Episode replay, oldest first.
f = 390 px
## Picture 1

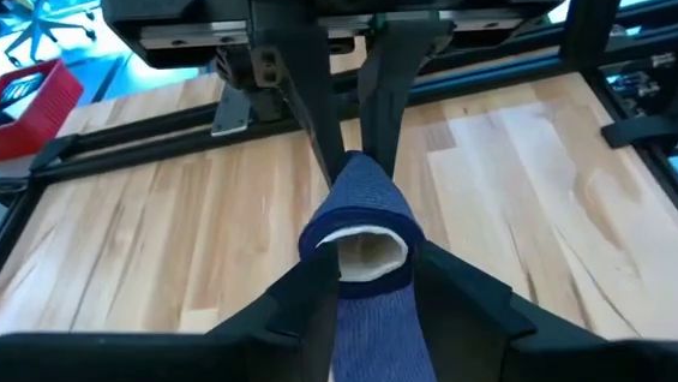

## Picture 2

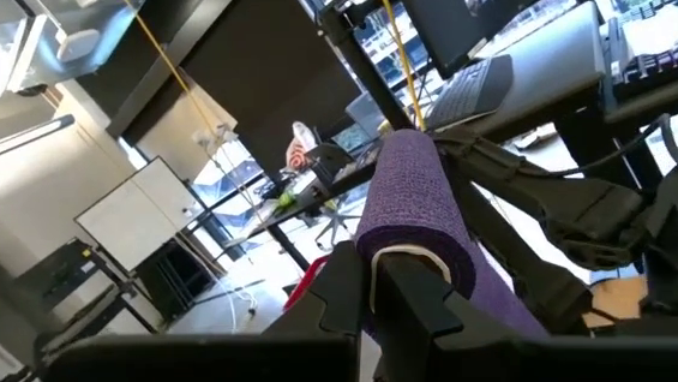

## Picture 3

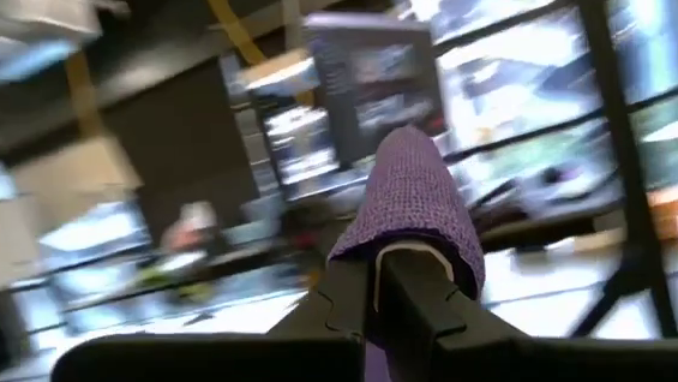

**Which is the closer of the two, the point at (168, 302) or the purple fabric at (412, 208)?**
the purple fabric at (412, 208)

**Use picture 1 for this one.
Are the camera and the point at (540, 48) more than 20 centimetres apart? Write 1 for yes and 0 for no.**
1

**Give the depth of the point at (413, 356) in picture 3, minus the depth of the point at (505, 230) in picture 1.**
-27.5 centimetres

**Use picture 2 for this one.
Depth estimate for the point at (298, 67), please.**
327.8 centimetres

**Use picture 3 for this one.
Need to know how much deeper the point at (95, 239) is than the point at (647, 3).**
114.4 centimetres

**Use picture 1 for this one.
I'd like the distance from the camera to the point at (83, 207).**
50.7 centimetres

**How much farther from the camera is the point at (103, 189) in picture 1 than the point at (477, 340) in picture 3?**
46.3 centimetres

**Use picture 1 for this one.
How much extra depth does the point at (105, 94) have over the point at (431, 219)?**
184.0 centimetres

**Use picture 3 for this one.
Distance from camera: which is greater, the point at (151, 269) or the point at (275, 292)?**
the point at (275, 292)

